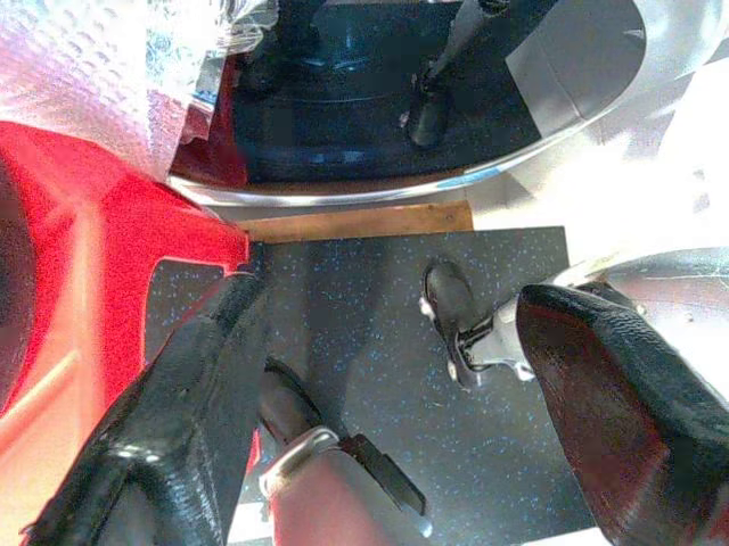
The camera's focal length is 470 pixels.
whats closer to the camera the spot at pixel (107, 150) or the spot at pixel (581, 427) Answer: The spot at pixel (581, 427)
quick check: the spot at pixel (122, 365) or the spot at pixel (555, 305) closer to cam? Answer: The spot at pixel (555, 305)
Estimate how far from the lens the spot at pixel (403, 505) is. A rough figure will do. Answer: 268 mm
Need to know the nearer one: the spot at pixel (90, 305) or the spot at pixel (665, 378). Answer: The spot at pixel (665, 378)
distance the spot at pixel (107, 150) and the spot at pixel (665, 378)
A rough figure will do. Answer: 303 mm
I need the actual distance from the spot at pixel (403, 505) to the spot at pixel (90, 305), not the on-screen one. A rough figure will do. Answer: 204 mm
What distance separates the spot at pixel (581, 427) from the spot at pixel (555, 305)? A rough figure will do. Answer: 22 mm
